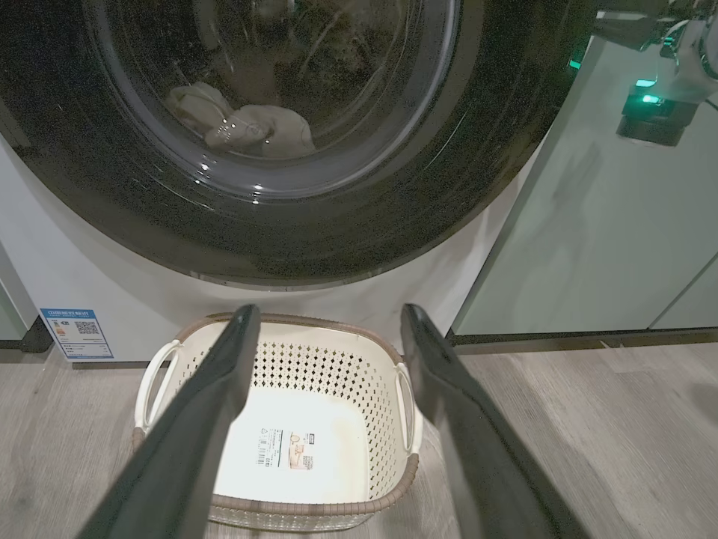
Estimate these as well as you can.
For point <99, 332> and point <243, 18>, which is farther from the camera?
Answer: point <99, 332>
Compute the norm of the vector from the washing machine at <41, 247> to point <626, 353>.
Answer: 101.0 centimetres
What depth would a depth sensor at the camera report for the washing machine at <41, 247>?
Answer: 36.8 centimetres
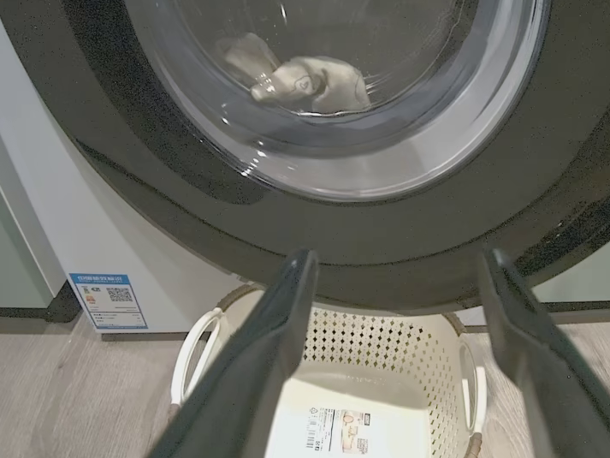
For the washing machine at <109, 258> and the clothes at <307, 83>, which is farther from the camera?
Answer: the washing machine
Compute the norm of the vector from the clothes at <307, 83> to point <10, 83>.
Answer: 25.3 centimetres
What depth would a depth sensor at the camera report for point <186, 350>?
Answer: 46.7 centimetres
